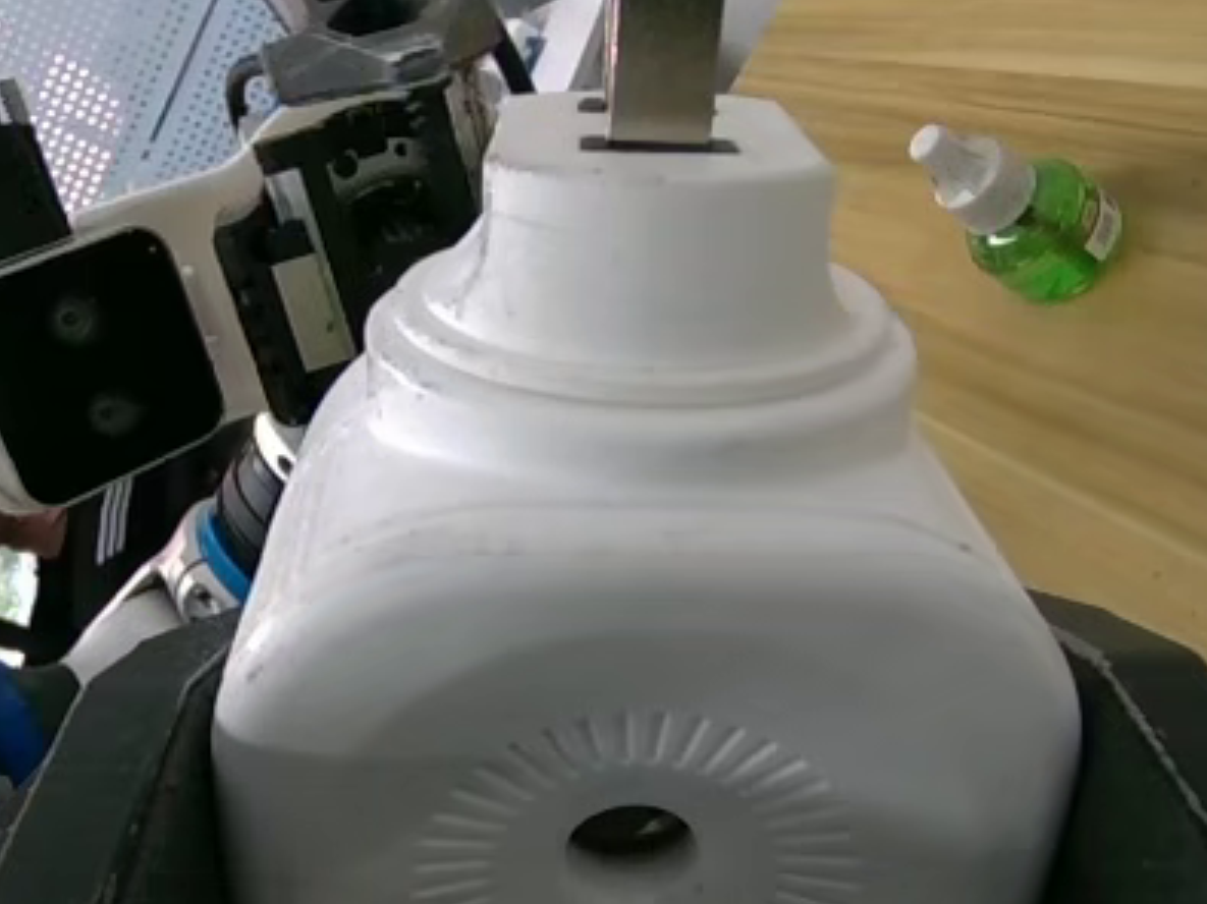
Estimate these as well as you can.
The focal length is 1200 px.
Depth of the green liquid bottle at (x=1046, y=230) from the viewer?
~390 mm
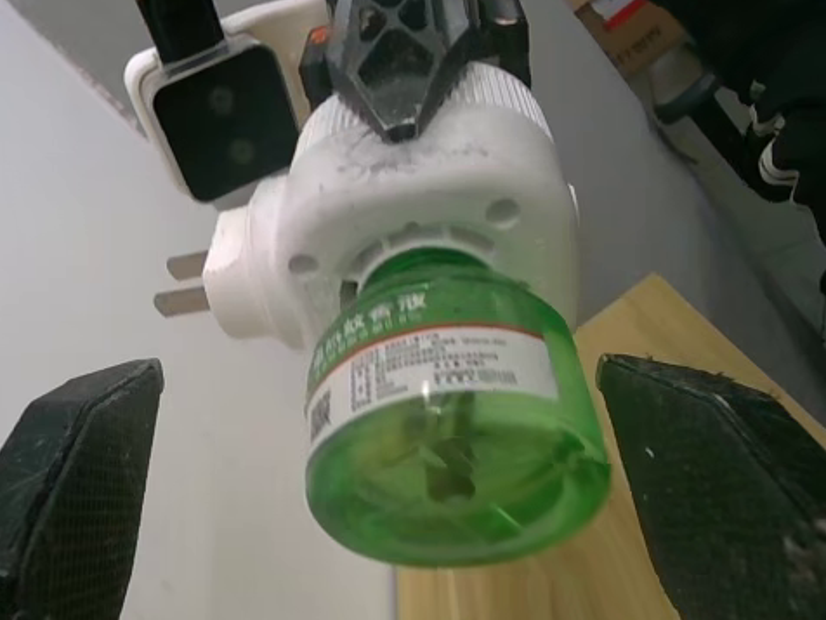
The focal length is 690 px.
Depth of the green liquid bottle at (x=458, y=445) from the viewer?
~84 mm
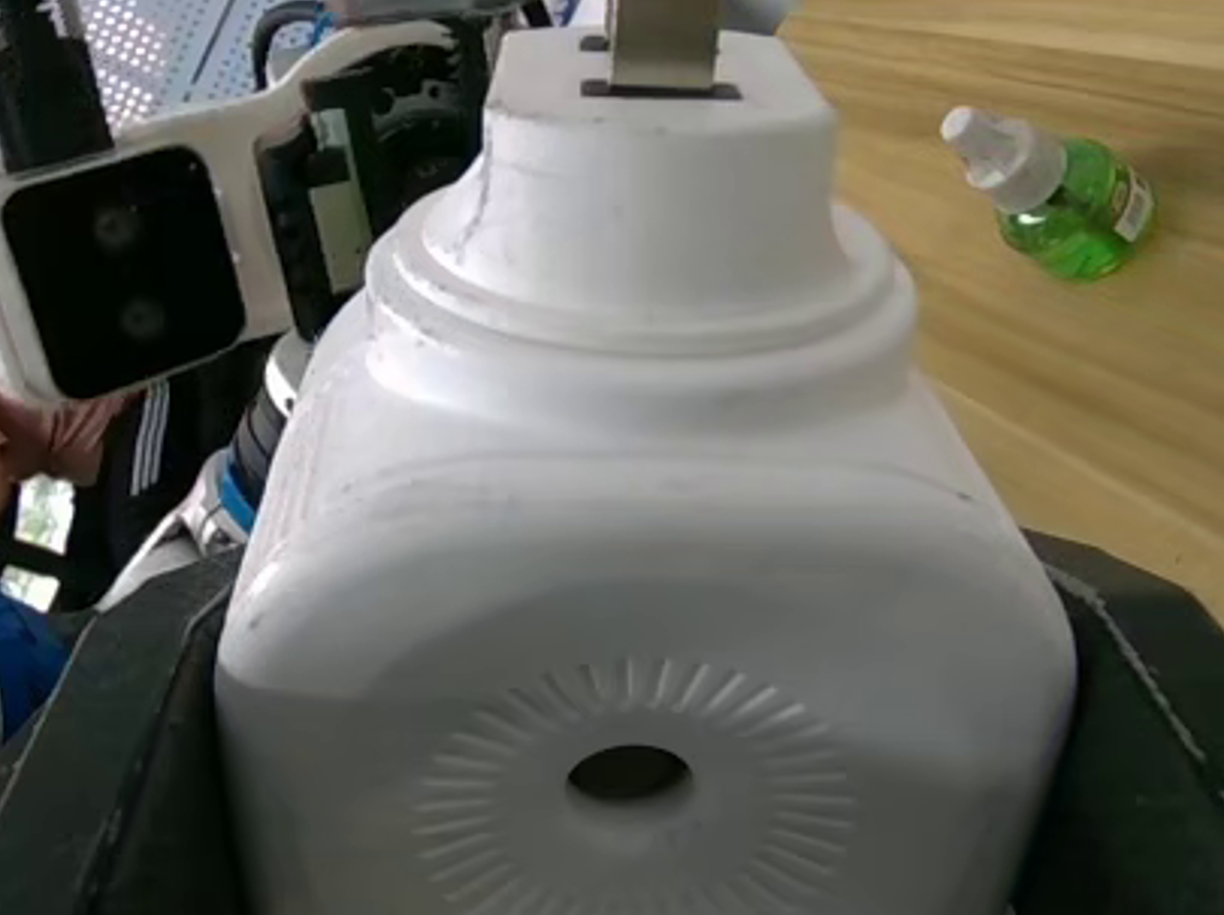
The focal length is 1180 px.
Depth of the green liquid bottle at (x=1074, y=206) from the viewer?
~388 mm
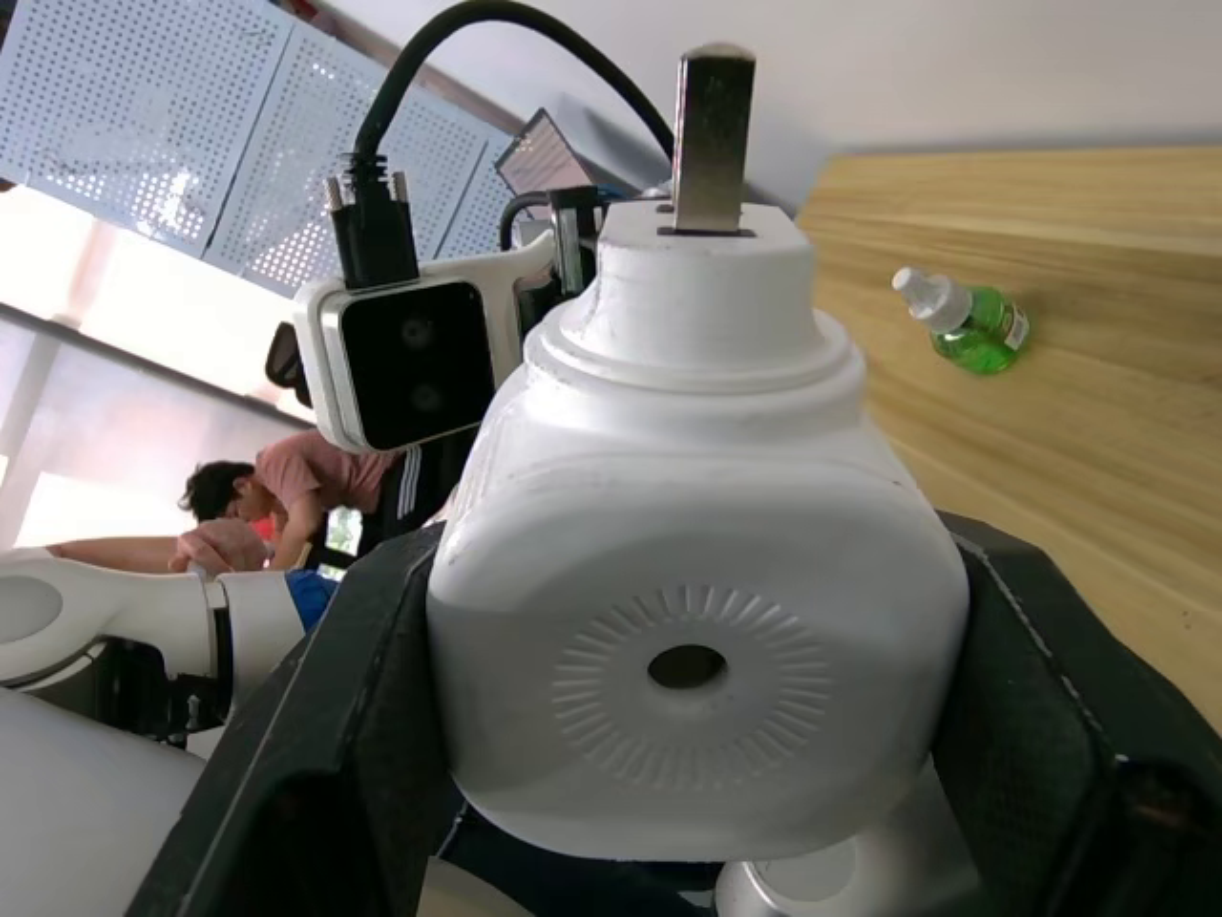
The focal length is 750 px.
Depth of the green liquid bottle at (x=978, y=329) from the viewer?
~387 mm
